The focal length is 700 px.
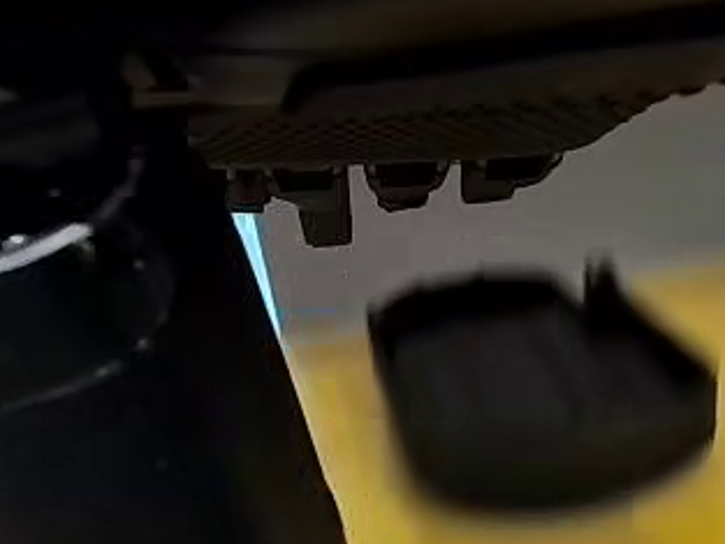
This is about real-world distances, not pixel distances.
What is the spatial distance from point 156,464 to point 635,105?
0.06 meters

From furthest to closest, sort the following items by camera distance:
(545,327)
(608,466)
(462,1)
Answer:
(545,327) → (608,466) → (462,1)

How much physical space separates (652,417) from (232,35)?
0.29 m

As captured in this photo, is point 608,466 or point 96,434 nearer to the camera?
point 96,434

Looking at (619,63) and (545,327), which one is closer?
(619,63)

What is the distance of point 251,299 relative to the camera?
0.07 meters

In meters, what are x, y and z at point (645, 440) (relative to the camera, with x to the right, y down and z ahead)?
(0.119, 0.072, 0.296)

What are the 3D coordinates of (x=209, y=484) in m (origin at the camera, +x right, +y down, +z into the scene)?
(-0.013, 0.019, 0.059)

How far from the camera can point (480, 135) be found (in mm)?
76

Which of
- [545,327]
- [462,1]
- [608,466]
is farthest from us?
[545,327]

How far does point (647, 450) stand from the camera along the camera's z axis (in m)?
0.30

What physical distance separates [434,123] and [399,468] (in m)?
0.31

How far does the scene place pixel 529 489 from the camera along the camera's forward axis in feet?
0.98

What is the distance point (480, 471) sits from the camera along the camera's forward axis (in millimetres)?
304

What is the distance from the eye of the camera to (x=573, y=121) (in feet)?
0.24

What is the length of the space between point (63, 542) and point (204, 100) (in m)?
0.04

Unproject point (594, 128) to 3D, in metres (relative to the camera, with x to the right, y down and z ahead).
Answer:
(0.024, -0.015, 0.077)

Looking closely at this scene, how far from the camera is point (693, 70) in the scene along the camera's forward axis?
6.5 centimetres

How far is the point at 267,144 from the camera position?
0.07 m

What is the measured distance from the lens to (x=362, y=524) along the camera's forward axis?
319 millimetres

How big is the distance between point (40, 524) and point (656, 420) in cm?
29.0

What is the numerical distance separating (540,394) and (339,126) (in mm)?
329
